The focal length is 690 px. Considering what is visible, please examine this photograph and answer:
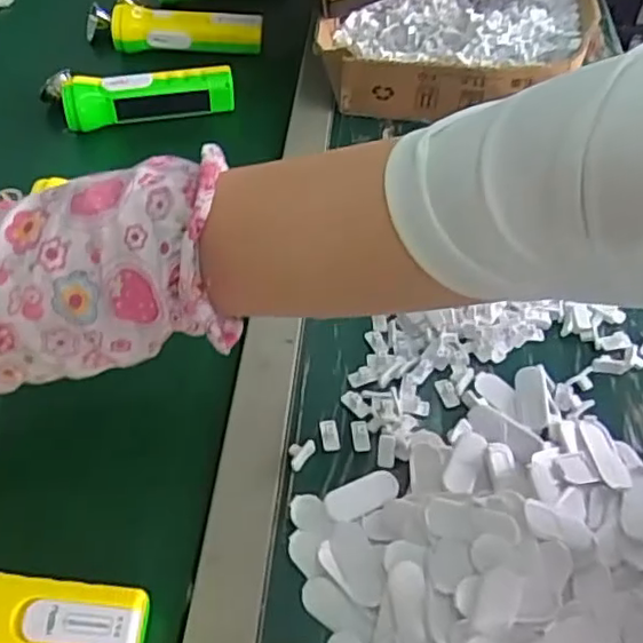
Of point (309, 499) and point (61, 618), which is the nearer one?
point (61, 618)

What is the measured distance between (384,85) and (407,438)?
334 mm

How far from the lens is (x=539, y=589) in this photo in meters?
0.368

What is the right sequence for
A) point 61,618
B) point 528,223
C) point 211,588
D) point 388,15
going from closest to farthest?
1. point 528,223
2. point 61,618
3. point 211,588
4. point 388,15

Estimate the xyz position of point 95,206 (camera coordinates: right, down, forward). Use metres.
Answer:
(-0.114, -0.058, 0.336)

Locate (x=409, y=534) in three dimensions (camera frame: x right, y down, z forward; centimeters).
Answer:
(4.7, 11.5, 39.6)

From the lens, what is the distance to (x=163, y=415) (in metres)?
0.456

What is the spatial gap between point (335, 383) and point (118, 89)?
0.365 metres

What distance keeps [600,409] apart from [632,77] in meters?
0.273

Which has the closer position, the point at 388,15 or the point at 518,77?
the point at 518,77

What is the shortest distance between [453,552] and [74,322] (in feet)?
0.755

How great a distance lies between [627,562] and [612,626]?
0.041m

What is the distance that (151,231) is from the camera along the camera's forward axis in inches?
13.23

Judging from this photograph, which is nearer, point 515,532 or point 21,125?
point 515,532

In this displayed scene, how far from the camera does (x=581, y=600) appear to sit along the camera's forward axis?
0.381 meters

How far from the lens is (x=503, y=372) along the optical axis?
1.621 feet

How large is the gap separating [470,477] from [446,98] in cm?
35.6

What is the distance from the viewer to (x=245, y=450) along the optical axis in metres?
0.463

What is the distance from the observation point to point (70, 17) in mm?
1696

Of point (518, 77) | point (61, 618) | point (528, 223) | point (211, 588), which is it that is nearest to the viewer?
point (528, 223)

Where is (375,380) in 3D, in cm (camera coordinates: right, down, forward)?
(3.6, 3.9, 48.4)

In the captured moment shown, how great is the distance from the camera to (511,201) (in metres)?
0.273

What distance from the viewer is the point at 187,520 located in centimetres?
43.1
